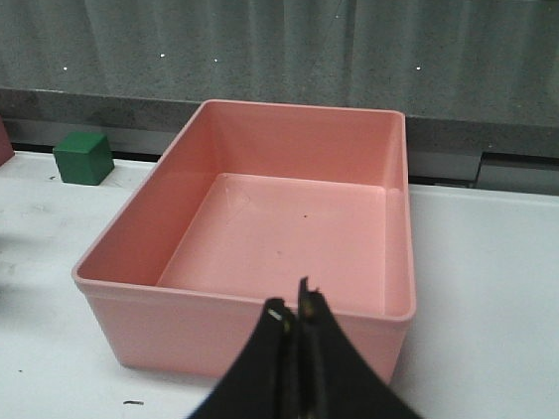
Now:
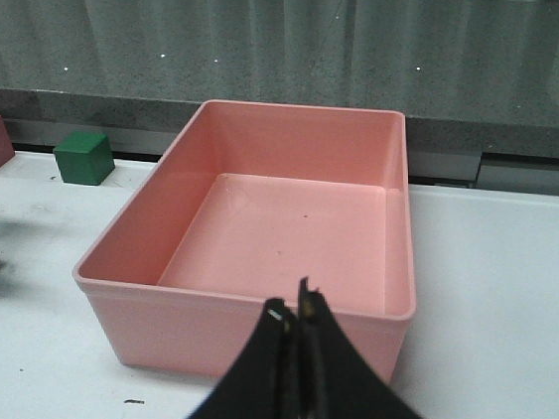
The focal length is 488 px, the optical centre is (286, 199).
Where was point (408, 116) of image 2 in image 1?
[408, 116]
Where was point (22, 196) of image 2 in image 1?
[21, 196]
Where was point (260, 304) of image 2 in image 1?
[260, 304]
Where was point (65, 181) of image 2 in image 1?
[64, 181]
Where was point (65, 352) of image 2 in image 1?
[64, 353]
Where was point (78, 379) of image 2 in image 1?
[78, 380]
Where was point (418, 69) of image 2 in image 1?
[418, 68]
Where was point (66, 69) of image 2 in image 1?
[65, 68]
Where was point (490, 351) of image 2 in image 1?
[491, 352]
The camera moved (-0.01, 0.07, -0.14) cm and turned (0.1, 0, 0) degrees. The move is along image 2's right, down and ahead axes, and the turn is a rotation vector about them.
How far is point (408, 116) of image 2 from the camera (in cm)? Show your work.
In image 1: (408, 116)
Lens distortion: small
Corrected for the turn = (408, 116) rotated by (-0.1, 0, 0) degrees = (408, 117)
Disparity in y = 117 − 116 = 1 px, too small to triangulate
Estimated depth ≈ 57.9 cm
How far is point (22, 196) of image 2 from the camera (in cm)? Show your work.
In image 1: (21, 196)
Lens distortion: small
Corrected for the turn = (21, 196) rotated by (-0.1, 0, 0) degrees = (21, 197)
Disparity in x = 21 − 22 = -1 px, too small to triangulate
Estimated depth ≈ 60.8 cm
